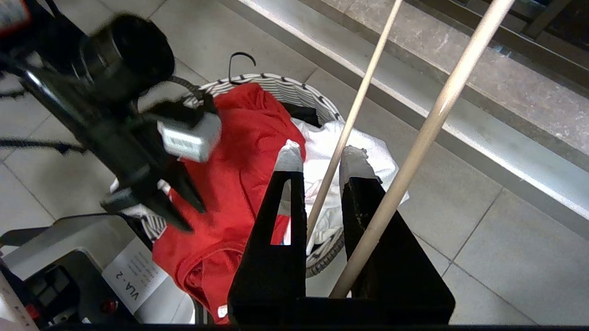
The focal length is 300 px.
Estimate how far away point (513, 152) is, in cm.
68.5
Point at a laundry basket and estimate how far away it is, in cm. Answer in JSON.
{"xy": [293, 92], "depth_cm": 55.5}
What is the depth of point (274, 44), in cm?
96.7
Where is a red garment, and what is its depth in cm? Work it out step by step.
Position in the image: (199, 256)
Edge pixels: (183, 290), (273, 96)
Size in pixels = √((273 − 183)² + (290 − 96)²) = 214 px
Real size ≈ 34.8 cm
Distance from the camera = focal length × real size ÷ size in pixels = 300 × 34.8 ÷ 214 = 48.8 cm
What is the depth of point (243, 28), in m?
0.997
